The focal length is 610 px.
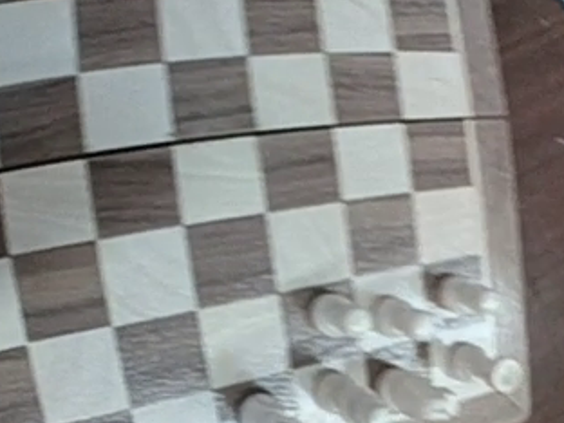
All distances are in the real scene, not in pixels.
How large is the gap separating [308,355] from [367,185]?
0.227 ft

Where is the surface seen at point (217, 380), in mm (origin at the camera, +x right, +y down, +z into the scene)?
(-24, 60, 213)

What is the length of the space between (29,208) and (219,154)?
0.225 feet

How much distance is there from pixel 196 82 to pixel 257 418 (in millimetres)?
120

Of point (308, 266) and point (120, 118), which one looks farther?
point (308, 266)

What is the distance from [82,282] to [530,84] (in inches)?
9.30

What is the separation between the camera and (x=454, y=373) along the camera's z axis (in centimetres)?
24.2

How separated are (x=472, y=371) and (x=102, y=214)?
0.160 meters

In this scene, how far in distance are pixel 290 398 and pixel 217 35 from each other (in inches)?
5.41

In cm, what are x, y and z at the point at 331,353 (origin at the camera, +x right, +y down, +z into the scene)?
(1.9, 5.4, 22.8)

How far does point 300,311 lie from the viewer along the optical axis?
224mm

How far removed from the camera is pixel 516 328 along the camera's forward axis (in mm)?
257

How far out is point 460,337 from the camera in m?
0.247

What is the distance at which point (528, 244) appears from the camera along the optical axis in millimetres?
291

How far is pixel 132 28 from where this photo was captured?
20.8cm

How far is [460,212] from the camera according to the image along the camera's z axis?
9.75 inches

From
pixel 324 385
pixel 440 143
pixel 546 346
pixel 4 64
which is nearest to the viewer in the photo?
pixel 4 64

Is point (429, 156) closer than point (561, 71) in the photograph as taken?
Yes

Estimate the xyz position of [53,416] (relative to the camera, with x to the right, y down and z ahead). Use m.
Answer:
(-0.081, 0.068, 0.194)

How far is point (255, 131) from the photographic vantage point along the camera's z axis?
22.0 centimetres

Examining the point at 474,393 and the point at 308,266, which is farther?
the point at 474,393

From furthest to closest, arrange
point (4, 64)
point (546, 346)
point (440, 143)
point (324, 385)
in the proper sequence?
point (546, 346), point (440, 143), point (324, 385), point (4, 64)

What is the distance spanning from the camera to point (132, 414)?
0.203 metres
